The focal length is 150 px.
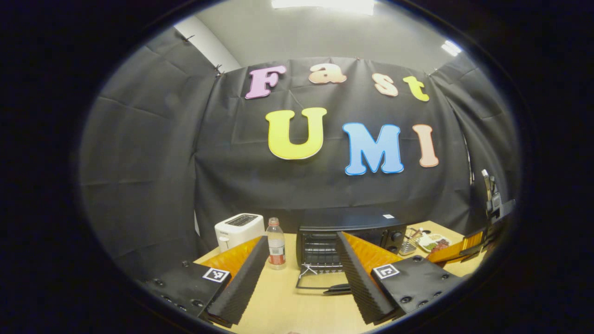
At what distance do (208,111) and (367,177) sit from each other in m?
1.105

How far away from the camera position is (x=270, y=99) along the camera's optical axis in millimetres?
843

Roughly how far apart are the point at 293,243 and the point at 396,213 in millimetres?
584

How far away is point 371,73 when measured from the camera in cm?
76.6

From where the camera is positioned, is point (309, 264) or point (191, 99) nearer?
point (309, 264)

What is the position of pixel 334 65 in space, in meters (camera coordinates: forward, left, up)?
(0.826, -0.283, 0.886)

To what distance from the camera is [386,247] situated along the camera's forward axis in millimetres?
338

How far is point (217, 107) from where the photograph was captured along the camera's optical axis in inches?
32.89

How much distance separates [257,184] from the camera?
755mm

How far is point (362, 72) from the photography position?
30.65 inches

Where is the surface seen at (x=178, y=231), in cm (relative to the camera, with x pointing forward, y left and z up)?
(53.0, 62.9, -37.4)

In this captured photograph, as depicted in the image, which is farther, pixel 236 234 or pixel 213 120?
pixel 213 120

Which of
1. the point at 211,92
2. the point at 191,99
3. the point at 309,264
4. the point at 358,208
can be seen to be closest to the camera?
the point at 309,264

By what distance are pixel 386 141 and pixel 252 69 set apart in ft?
3.890

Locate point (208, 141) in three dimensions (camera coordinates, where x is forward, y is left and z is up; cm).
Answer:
(78.2, 54.7, 19.8)

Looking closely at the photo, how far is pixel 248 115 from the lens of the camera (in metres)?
0.818

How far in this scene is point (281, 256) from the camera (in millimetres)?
394

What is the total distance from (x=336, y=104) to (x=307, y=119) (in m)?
0.207

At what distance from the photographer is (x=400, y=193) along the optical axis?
666mm

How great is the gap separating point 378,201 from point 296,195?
1.444ft

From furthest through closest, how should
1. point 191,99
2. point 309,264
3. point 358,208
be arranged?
point 191,99 → point 358,208 → point 309,264

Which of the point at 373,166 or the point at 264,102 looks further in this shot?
the point at 264,102

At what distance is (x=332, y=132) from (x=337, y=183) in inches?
11.74
